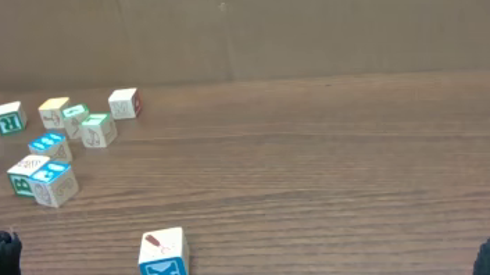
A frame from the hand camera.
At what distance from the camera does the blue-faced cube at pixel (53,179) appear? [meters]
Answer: About 0.42 meters from the camera.
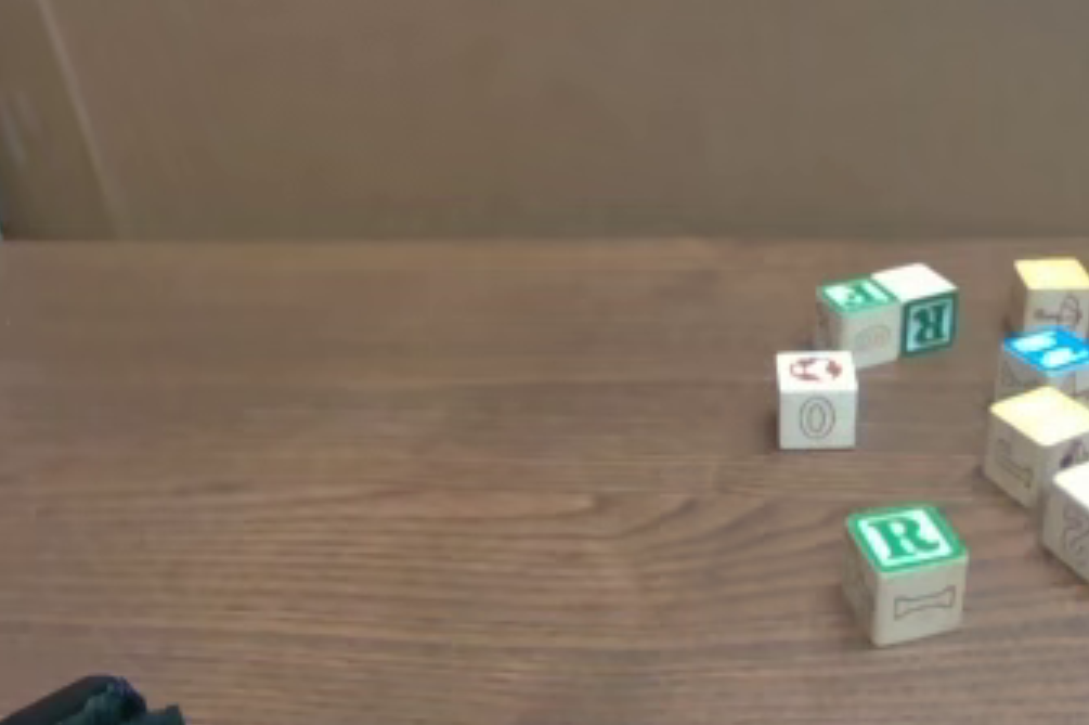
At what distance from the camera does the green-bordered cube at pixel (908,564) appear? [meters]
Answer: About 0.32 meters from the camera.
